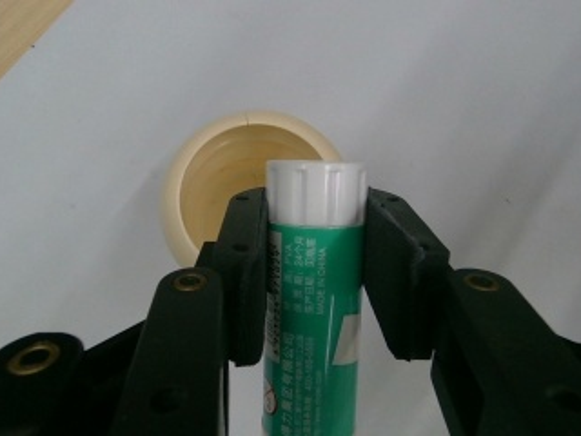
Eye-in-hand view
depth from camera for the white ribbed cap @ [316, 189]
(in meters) about 0.091 m
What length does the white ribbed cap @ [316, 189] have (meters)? about 0.024 m
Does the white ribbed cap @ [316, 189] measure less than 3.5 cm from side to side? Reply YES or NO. YES
